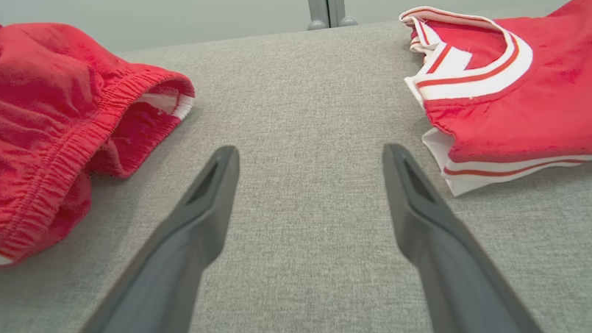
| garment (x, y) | column 34, row 106 |
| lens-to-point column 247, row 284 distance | 19.0 cm |
